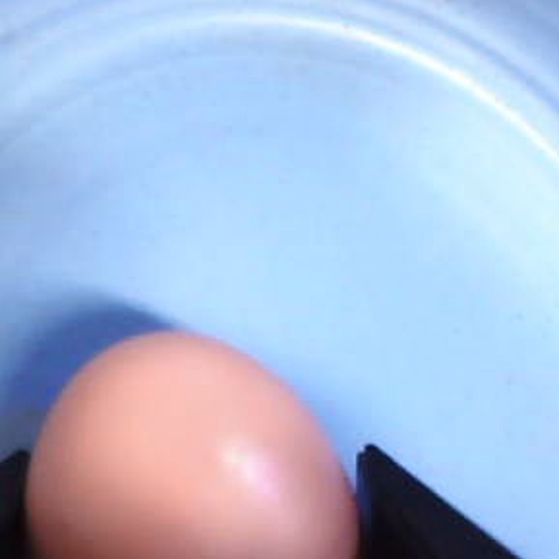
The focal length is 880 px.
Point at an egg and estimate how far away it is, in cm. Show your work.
Location: (198, 521)
Edge pixels: (28, 529), (358, 529)
Apparent size = 358 - 28 = 330 px
True size: about 3.9 cm
Depth = focal length * true size / apparent size = 880 * 3.9 / 330 = 10.4 cm
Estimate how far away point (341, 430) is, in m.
0.15
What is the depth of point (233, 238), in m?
0.15
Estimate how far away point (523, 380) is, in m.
0.16
